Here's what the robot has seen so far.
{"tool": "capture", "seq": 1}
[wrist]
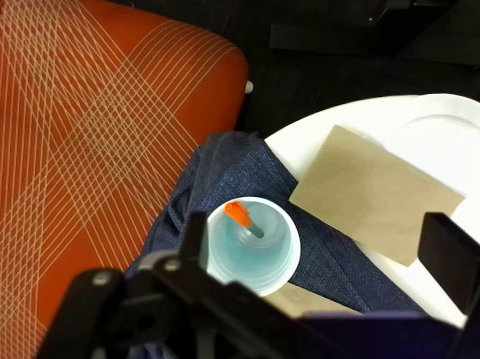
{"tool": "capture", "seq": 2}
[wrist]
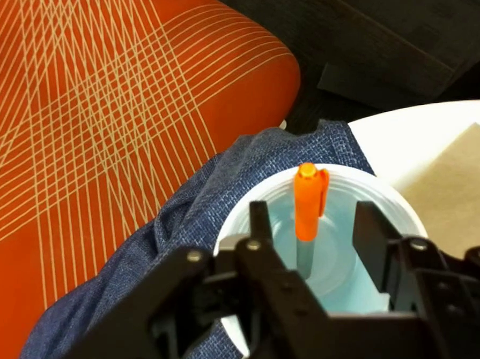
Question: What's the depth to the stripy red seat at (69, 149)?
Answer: 59.2 centimetres

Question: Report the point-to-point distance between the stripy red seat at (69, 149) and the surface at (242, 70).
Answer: 28.8 centimetres

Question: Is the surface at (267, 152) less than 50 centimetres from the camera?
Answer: yes

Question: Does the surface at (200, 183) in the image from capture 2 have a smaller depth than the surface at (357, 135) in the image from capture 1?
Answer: no

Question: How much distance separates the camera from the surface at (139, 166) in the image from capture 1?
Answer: 77.1 centimetres

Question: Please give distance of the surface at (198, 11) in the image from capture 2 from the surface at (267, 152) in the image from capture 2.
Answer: 40.1 centimetres

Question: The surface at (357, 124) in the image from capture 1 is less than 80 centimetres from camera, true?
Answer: yes

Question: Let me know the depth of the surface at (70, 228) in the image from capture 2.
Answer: 58.0 centimetres

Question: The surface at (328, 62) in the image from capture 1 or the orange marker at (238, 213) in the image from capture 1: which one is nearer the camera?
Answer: the orange marker at (238, 213) in the image from capture 1

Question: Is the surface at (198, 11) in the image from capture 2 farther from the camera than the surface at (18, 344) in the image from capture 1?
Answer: no

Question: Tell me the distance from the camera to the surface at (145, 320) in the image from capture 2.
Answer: 9.1 centimetres

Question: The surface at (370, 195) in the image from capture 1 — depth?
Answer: 45.6 centimetres

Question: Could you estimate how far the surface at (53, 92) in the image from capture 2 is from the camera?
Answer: 60.4 centimetres

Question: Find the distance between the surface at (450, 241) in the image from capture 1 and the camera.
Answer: 13.7 centimetres

